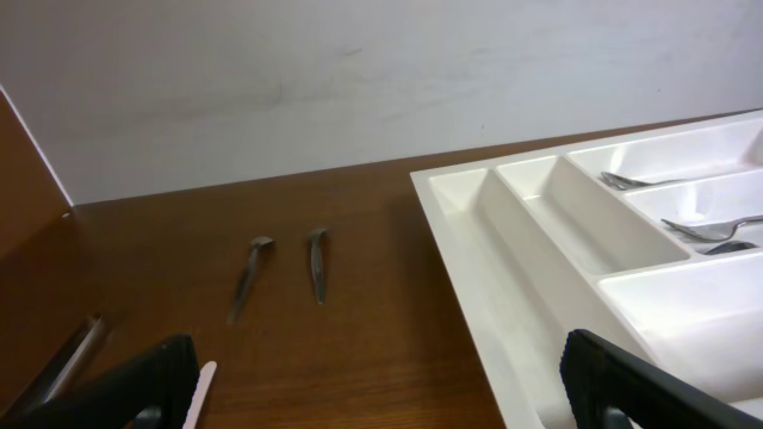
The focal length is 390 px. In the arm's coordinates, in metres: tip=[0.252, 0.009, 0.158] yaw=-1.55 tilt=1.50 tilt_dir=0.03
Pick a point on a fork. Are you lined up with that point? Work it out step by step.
Fork: pixel (713, 232)
Going straight down, the gripper lands: below the picture
Error right in the picture ≈ 0.290 m
Error up in the picture ≈ 0.236 m
Picture right, in the arm's axes = (cos(yaw), sin(yaw)) = (cos(-1.55), sin(-1.55)) = (0.021, -1.000)
Picture up, in the arm's axes = (-sin(yaw), cos(yaw)) = (1.000, 0.021)
Move = error right * picture right + error up * picture up = 0.290 * (0.021, -1.000) + 0.236 * (1.000, 0.021) = (0.242, -0.285) m
Goal = tip + move = (0.252, 0.009) + (0.242, -0.285) = (0.494, -0.276) m
Distance to move = sqrt(0.242^2 + (-0.285)^2) = 0.374 m
Lined up (within 0.02 m)? 0.374 >= 0.02, so no
